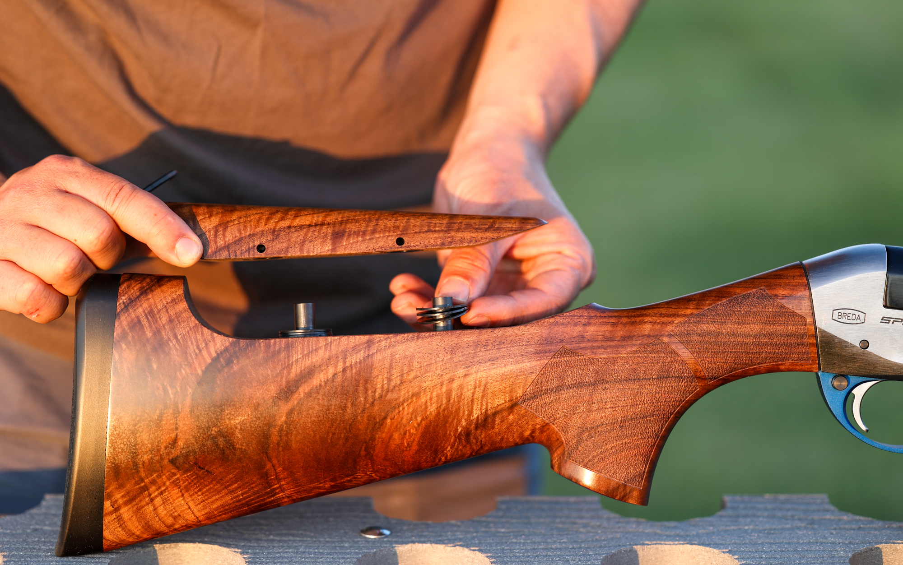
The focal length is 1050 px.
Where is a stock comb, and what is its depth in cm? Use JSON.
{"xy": [335, 229], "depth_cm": 48.3}
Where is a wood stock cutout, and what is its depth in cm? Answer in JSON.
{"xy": [413, 399], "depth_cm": 48.2}
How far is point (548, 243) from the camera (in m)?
0.599
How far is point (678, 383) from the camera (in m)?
0.496
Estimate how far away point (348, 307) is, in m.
0.673
